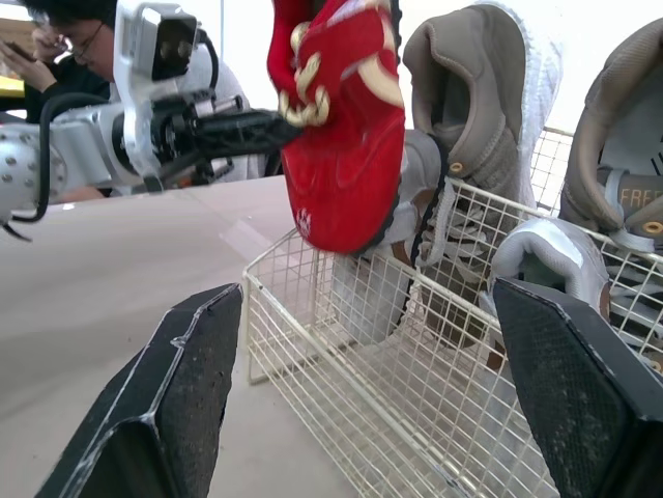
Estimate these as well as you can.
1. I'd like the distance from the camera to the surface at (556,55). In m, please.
~0.263 m.
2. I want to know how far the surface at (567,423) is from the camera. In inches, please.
~2.7 in.
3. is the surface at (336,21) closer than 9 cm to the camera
No.
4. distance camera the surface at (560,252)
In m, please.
~0.184 m.
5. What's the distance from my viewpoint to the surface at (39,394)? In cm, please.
~30.1 cm.
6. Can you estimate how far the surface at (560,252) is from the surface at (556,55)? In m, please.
~0.157 m.
